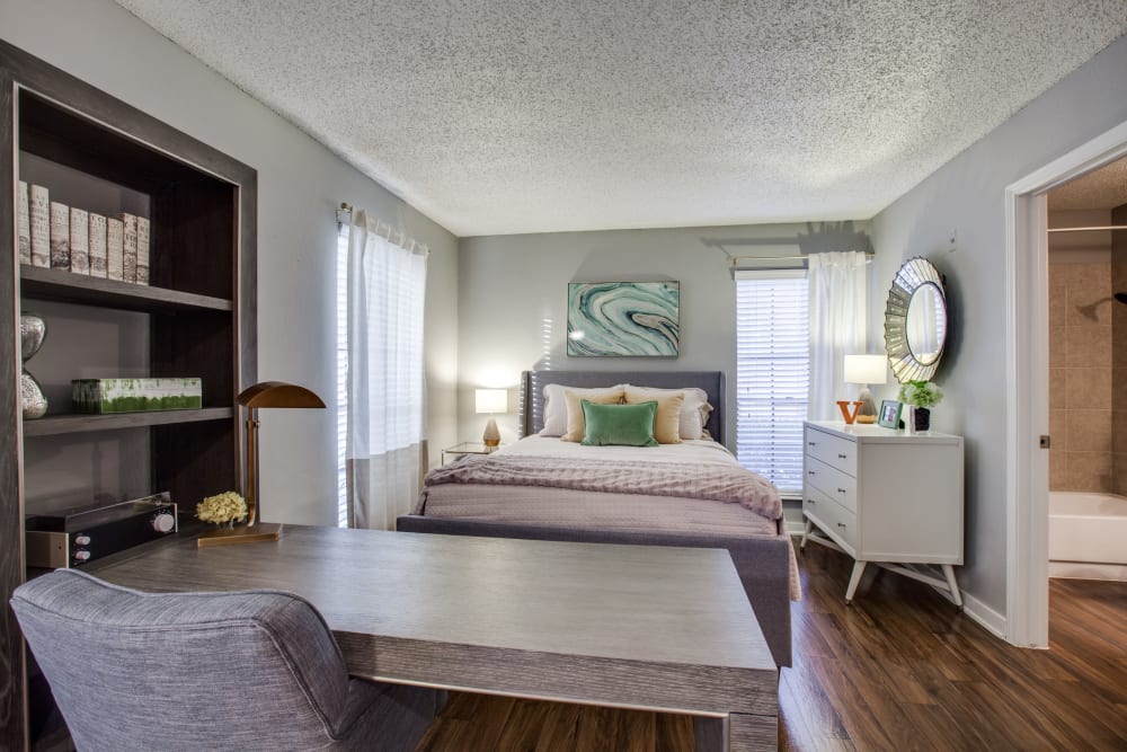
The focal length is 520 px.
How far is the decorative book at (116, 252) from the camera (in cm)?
157.9
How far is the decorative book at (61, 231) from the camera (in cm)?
141.1
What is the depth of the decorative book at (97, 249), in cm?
151.2
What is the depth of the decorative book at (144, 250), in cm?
167.4
